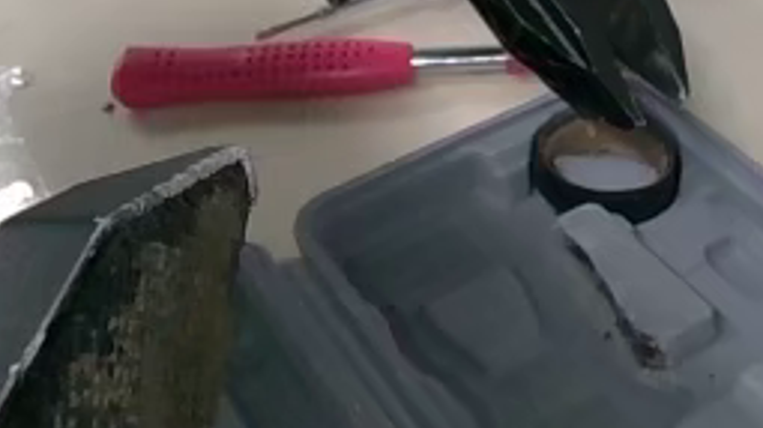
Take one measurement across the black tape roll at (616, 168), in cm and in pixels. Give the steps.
True size ≈ 4.3 cm
Opposite edges: (529, 162), (682, 173)
Apparent size = √((682 - 529)² + (173 - 162)²) = 153 px
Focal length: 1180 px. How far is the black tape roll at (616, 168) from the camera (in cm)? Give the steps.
Depth = focal length × true size / apparent size = 1180 × 4.3 / 153 = 33.2 cm
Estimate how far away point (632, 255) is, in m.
0.32
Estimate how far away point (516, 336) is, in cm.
30.0
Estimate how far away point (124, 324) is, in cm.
7.3
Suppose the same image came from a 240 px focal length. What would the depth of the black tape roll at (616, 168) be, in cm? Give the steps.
Depth = focal length × true size / apparent size = 240 × 4.3 / 153 = 6.7 cm
